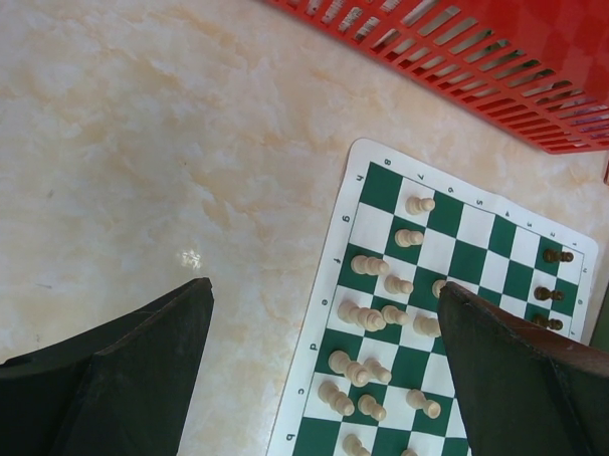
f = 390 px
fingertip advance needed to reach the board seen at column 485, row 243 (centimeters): 17.3
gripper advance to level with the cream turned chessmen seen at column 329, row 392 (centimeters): 3.1
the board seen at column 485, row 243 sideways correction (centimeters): right 16.5
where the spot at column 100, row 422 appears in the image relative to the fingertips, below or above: below
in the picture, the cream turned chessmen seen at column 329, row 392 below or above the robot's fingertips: below
